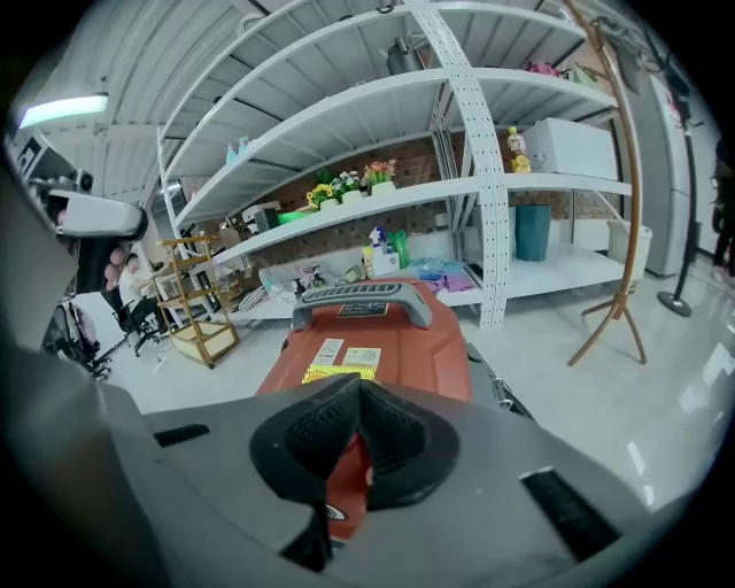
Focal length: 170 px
How far back from the lens is point (261, 278)? In mm, please. Format: JSON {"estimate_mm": 1399}
What is the Euclidean distance between point (261, 278) and point (414, 179)? In mm, please. Format: JSON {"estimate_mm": 1441}
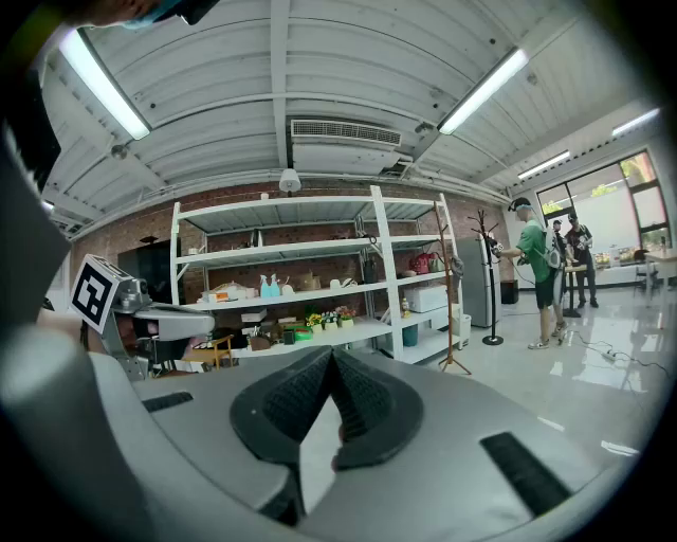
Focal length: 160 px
How far back from the lens is point (204, 203)? In mm, please. Format: JSON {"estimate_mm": 1713}
What is the Euclidean distance between point (444, 355) and point (426, 245)? In mm, please. Format: JSON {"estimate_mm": 1498}
